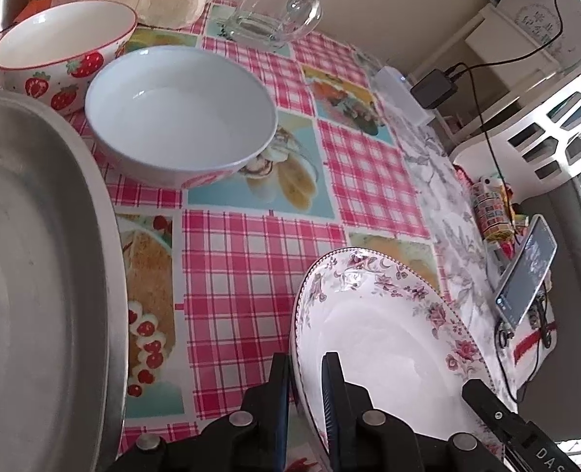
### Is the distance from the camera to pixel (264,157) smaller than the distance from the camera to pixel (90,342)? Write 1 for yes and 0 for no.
0

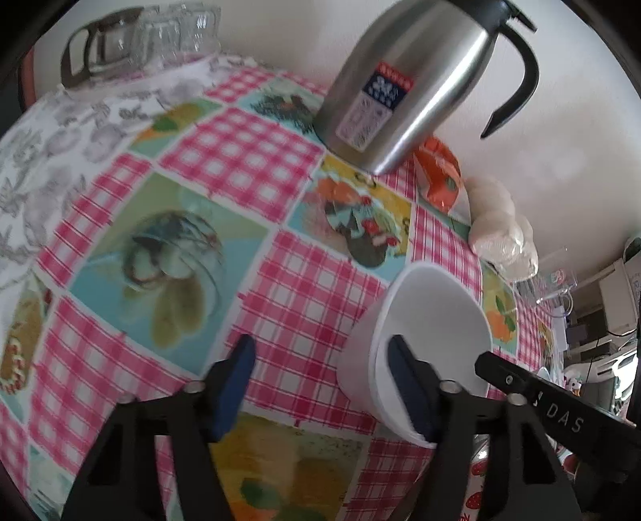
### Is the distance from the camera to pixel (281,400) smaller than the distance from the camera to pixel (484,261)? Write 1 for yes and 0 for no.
1

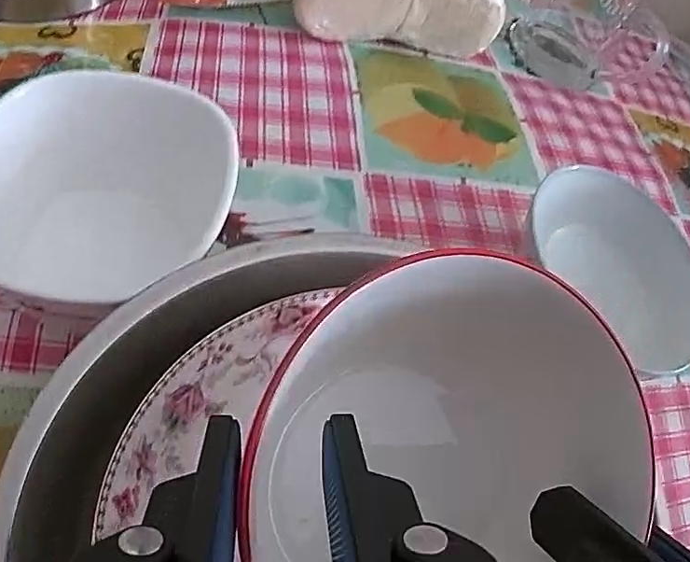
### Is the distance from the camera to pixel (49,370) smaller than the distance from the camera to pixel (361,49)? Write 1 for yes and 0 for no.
1

